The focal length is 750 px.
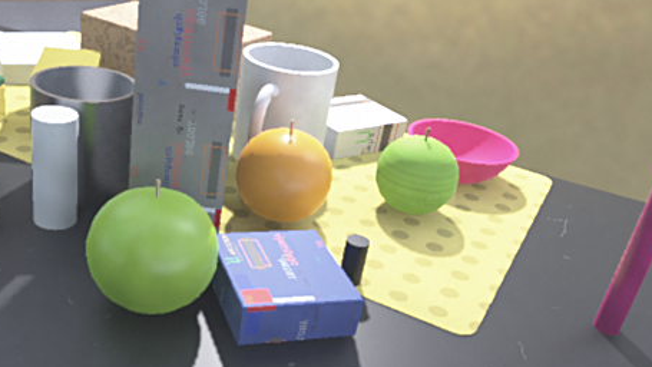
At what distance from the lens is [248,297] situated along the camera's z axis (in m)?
0.41

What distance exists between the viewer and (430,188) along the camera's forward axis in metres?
0.57

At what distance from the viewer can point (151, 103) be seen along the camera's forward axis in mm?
436

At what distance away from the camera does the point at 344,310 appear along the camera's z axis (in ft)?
1.41

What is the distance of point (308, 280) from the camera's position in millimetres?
439

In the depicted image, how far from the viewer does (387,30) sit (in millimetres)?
1086
